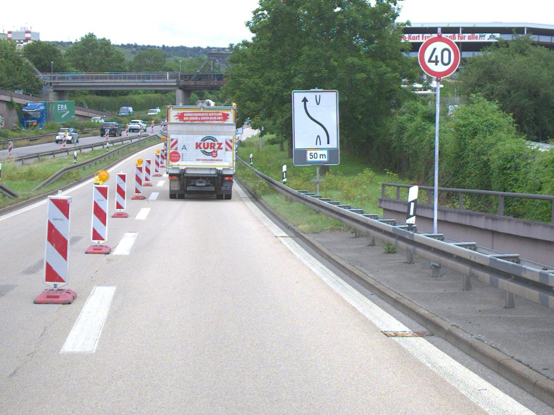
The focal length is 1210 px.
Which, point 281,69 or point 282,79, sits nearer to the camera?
point 282,79

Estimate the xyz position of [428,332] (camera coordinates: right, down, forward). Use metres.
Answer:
(1.57, 1.29, 12.55)

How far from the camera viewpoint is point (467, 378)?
382 inches

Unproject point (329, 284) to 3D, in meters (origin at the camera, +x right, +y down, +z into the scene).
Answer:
(0.77, 1.12, 17.77)

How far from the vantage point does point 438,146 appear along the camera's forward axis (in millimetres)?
49091

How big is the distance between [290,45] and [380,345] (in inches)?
2032

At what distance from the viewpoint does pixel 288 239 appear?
2733 centimetres

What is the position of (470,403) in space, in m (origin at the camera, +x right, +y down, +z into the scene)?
(1.37, 1.38, 8.59)

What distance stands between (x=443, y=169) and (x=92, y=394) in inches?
1562

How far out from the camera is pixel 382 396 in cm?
881

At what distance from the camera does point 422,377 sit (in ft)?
31.8

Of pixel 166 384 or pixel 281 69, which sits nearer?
pixel 166 384

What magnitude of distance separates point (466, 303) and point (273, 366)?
4.60m

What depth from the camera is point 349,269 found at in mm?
20047

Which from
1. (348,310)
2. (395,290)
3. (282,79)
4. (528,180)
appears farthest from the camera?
(282,79)

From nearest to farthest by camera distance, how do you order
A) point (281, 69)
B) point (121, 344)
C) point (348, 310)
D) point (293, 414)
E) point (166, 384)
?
point (293, 414), point (166, 384), point (121, 344), point (348, 310), point (281, 69)

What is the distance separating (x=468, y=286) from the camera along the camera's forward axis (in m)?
16.0

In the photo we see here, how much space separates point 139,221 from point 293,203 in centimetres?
736

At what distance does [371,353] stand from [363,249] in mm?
11626

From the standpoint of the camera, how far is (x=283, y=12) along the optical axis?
199 ft

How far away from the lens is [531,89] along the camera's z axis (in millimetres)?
67644

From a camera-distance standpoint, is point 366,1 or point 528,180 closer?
point 528,180

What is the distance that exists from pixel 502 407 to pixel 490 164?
28.2 metres
